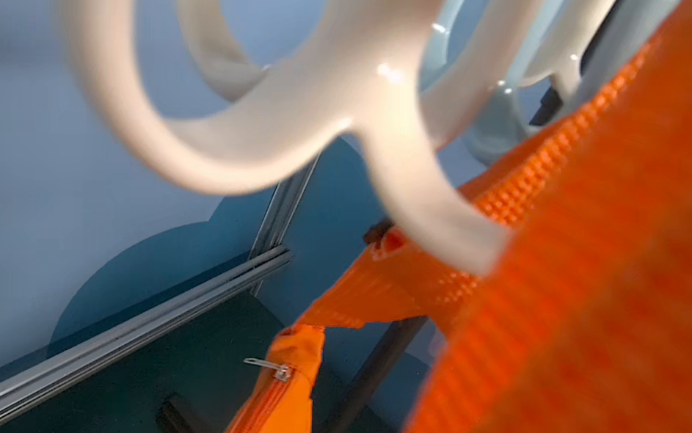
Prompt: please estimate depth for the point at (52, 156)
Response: Around 40.5 centimeters.

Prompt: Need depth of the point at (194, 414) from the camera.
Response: About 62.5 centimeters.

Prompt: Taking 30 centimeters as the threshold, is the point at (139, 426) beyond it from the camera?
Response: Yes

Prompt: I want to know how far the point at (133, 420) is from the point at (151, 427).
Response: It comes to 2.5 centimeters.

